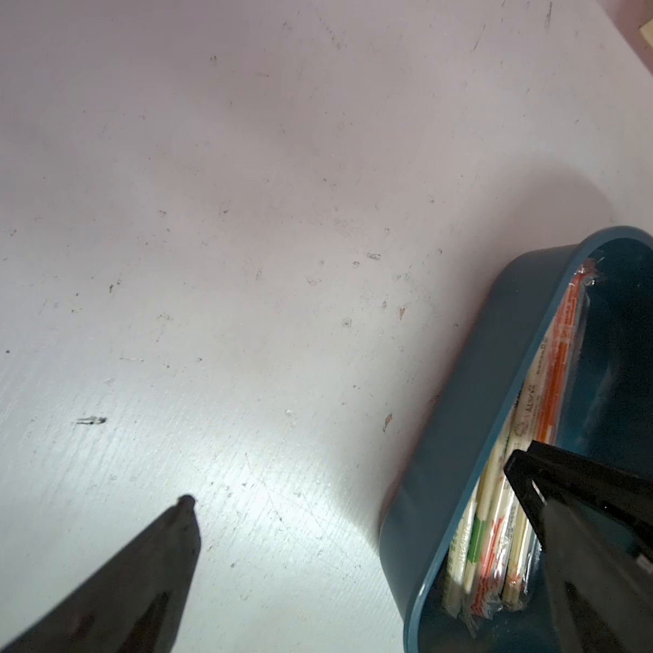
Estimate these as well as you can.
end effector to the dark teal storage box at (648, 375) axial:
165 mm.
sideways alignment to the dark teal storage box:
Right by 214 mm.
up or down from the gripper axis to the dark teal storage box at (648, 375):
Down.
